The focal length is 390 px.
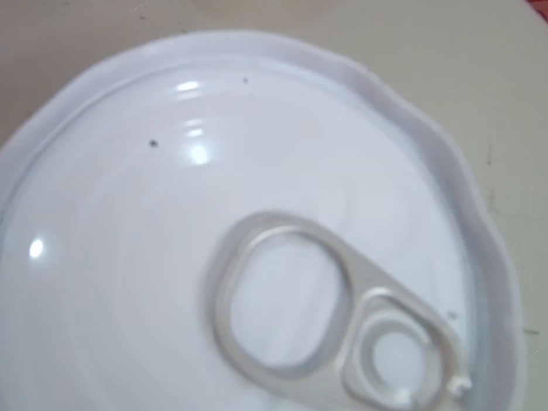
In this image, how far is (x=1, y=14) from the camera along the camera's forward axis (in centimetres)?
14.1

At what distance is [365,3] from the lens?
16.2cm

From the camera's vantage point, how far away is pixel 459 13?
0.17 m

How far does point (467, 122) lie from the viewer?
0.477 ft

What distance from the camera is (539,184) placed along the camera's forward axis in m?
0.14

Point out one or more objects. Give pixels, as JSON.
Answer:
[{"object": "orange can", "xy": [228, 314]}]

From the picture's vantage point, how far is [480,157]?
141mm

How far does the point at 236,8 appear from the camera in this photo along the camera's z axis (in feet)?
0.51

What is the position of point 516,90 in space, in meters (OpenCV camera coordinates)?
(0.081, -0.037, 0.153)

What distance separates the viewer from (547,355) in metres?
0.12
